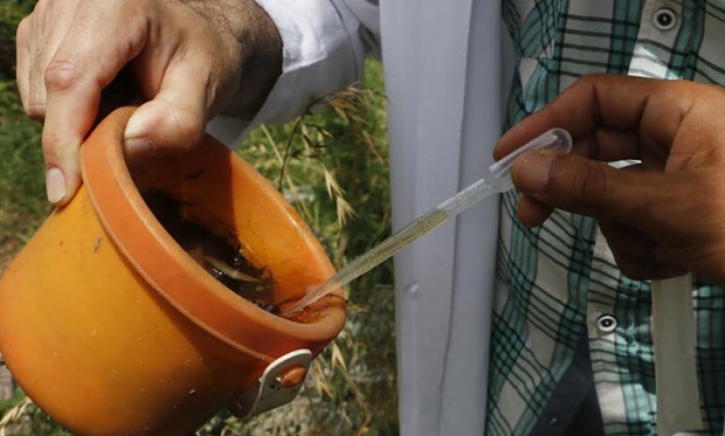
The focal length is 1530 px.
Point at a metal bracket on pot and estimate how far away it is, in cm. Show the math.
Location: (273, 385)
Endpoints: (236, 415), (312, 354)
Apparent span = √((312 - 236)² + (415 - 354)²) = 97 px
Physical span ≈ 4.2 cm
Depth = focal length × physical span / apparent span = 1530 × 4.2 / 97 = 66.2 cm
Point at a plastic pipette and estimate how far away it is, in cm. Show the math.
Location: (437, 216)
Endpoints: (284, 314), (567, 134)
Apparent span = √((567 - 284)² + (314 - 134)²) = 335 px
Physical span ≈ 15.7 cm
Depth = focal length × physical span / apparent span = 1530 × 15.7 / 335 = 71.7 cm
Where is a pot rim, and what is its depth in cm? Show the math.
Location: (186, 271)
Endpoints: (81, 156), (316, 352)
Apparent span = √((316 - 81)² + (352 - 156)²) = 306 px
Physical span ≈ 12.4 cm
Depth = focal length × physical span / apparent span = 1530 × 12.4 / 306 = 62.0 cm
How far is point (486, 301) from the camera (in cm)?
85.2
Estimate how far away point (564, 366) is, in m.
0.811
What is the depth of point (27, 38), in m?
0.749
